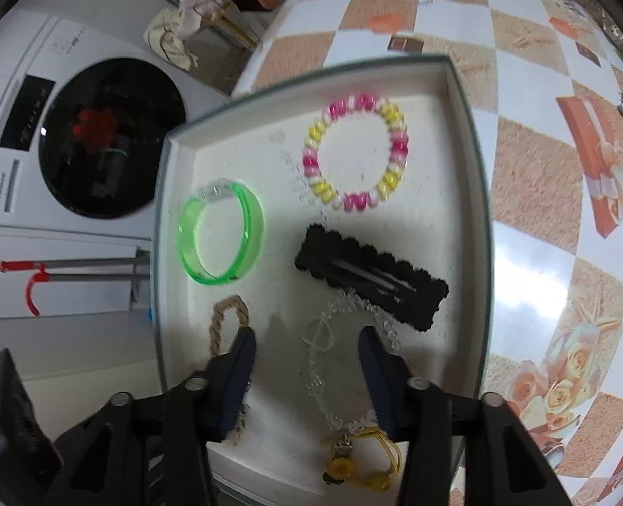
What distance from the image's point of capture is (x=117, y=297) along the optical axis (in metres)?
0.707

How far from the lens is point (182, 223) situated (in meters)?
0.187

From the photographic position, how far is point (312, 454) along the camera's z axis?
5.59 inches

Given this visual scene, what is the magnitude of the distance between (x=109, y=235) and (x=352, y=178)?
80.1 cm

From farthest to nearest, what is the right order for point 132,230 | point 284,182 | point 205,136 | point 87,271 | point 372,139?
point 132,230
point 87,271
point 205,136
point 284,182
point 372,139

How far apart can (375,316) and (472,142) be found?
0.321ft

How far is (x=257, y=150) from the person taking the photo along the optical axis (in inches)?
6.85

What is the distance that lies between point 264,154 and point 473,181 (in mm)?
131

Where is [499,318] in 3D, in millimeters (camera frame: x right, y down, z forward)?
(98, 32, 109)

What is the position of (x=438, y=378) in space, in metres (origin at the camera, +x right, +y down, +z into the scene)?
(0.068, 0.065, 0.116)

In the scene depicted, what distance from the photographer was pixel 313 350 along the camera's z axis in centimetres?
14.6

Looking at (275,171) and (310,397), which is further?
(275,171)

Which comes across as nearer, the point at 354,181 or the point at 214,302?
the point at 354,181

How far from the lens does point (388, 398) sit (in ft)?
0.240

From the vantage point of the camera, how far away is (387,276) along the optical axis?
0.416 ft

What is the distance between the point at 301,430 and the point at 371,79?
22.1cm

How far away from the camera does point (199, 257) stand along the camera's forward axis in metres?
0.193
